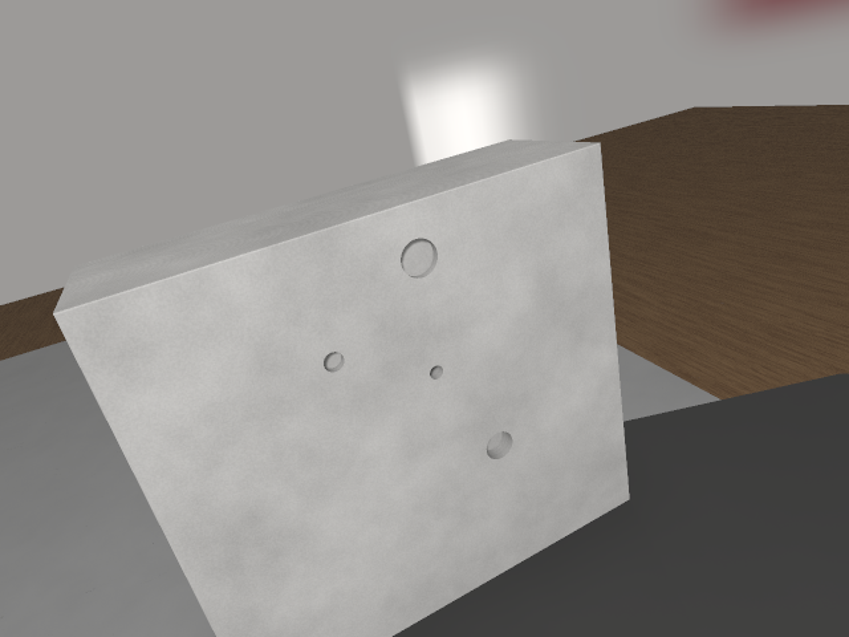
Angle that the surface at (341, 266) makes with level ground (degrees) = 90
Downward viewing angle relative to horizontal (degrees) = 23
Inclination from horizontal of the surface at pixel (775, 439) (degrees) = 0
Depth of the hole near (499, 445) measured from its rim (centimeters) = 1
